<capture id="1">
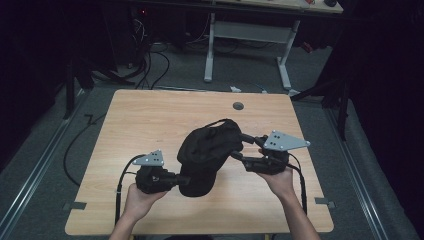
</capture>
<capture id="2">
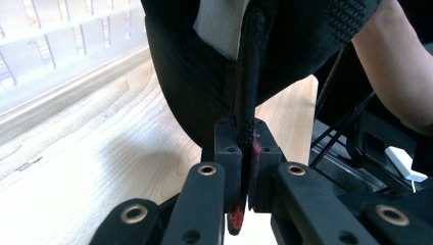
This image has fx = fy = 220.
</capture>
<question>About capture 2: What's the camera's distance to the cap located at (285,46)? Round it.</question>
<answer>0.08 m</answer>
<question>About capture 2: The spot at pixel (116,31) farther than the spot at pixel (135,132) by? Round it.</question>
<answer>0.04 m</answer>
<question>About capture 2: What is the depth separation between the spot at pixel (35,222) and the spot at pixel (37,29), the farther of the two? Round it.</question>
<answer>0.03 m</answer>
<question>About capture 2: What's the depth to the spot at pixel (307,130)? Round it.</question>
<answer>0.35 m</answer>
